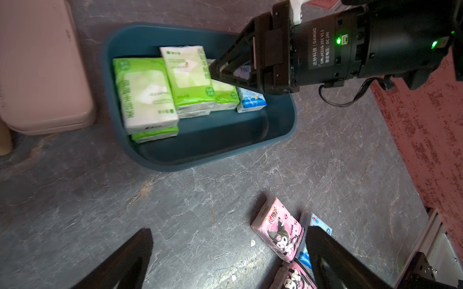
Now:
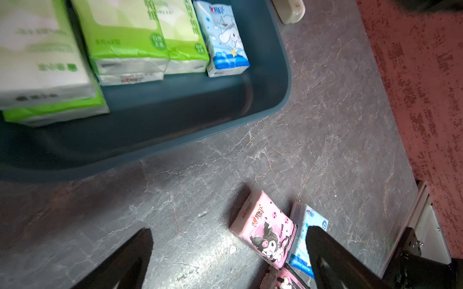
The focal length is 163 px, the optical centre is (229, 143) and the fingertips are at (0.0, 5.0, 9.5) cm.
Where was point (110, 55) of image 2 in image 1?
[183, 103]
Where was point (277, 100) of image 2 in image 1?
[287, 129]
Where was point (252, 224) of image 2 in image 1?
[269, 221]
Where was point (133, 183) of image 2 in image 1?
[187, 184]
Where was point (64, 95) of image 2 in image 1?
[164, 125]
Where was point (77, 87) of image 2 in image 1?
[172, 121]
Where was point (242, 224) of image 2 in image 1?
[261, 221]
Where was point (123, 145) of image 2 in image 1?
[183, 157]
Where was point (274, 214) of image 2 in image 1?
[285, 216]
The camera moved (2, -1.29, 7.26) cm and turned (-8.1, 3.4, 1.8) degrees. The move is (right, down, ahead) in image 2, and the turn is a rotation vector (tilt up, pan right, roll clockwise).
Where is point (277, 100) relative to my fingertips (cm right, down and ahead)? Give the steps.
Same point in image 1: (287, 129)
Lens distortion: small
With the camera's turn undone = (287, 129) rotated by (8.1, -3.4, -1.8) degrees = (277, 104)
Parallax in y = 104 − 100 = 4 px, too small to triangulate
Depth by eye ≈ 17.8 cm
Right of the camera ≈ 5.2 cm
Down from the camera ≈ -4.4 cm
Offset = (right, down, depth) − fingertips = (5.2, -4.4, 17.8) − (0.0, 5.0, 9.5) = (5.2, -9.4, 8.3) cm
Between the fingers? no
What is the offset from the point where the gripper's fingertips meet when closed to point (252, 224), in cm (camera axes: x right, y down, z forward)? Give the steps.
Same point in image 1: (269, 221)
Lens distortion: small
With the camera's turn undone = (269, 221) rotated by (8.1, -3.4, -1.8) degrees = (259, 192)
Parallax in y = 192 − 224 = -32 px
Pixels from centre = 192 − 143 = 49 px
Depth = (focal length × move down − pixels from centre × move ahead) / parallax = (163 × (-1.29) − 49 × 7.26) / (-32) = (-210.27 − 355.74) / (-32) = -566.01 / (-32) = 17.7 cm
Right of the camera ≈ 2.5 cm
Down from the camera ≈ 8.2 cm
Offset = (right, down, depth) − fingertips = (2.5, 8.2, 17.7) − (0.0, 5.0, 9.5) = (2.5, 3.2, 8.2) cm
Between the fingers? no
